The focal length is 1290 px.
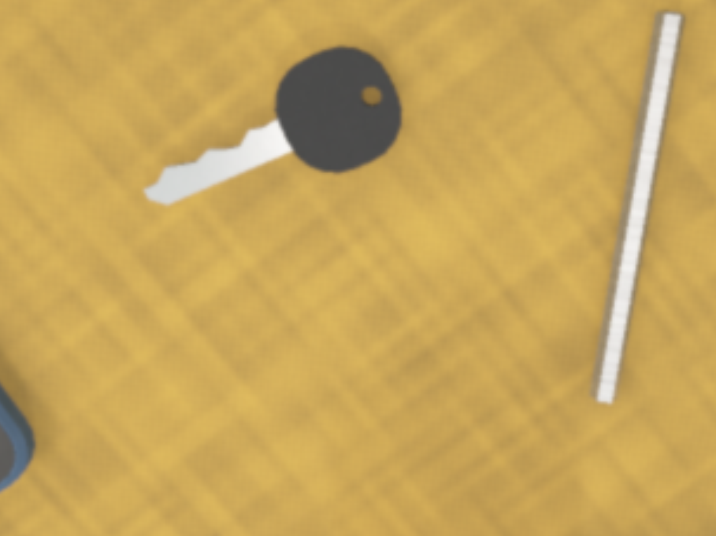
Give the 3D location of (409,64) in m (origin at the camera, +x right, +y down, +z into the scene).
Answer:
(0.011, -0.041, 0.262)

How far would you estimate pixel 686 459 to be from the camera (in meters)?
0.28

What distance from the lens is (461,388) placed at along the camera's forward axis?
279 millimetres

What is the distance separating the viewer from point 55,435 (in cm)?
28.9

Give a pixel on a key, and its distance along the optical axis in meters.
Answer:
(306,123), 0.264 meters

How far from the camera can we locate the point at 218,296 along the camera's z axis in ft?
0.91

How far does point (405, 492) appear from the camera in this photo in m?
0.29

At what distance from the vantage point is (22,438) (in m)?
0.28

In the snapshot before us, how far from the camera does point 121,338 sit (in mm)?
282

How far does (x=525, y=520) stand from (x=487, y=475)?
0.54 inches

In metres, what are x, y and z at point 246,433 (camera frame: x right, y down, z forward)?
(-0.024, 0.036, 0.286)

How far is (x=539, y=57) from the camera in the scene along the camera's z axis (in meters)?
0.26
